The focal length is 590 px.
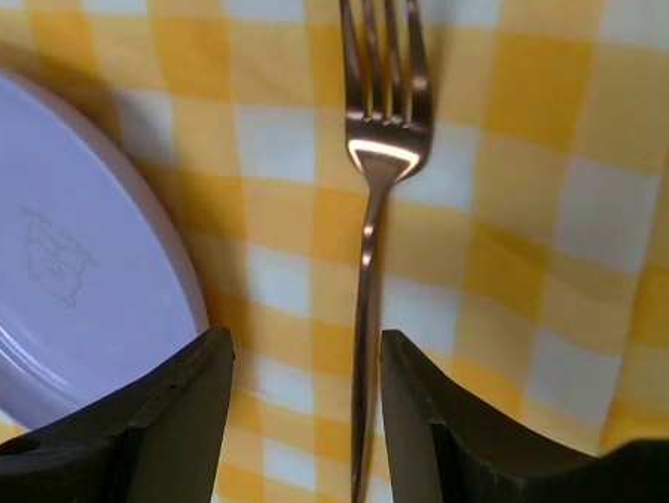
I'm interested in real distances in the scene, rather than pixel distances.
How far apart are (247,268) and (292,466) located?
10.1 centimetres

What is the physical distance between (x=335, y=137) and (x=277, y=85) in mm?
23

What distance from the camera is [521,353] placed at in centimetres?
17.6

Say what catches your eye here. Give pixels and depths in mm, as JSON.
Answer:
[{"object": "fork", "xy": [376, 154], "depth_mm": 171}]

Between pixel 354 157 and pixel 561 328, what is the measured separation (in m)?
0.077

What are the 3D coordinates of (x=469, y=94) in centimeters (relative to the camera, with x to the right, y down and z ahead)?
(3.6, -4.2, 15.6)

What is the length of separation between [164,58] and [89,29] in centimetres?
3.0

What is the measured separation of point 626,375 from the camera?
16.5 centimetres

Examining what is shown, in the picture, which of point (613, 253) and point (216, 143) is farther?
point (216, 143)

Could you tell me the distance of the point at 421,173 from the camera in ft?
0.564

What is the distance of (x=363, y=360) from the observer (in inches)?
8.26

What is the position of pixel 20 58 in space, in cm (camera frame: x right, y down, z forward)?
(-11.5, -7.0, 21.1)

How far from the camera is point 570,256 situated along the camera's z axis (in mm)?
153

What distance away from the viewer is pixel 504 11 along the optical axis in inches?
5.62

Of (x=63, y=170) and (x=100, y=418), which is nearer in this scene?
(x=100, y=418)

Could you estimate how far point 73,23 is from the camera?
19.4 cm

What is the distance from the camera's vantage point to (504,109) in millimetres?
151
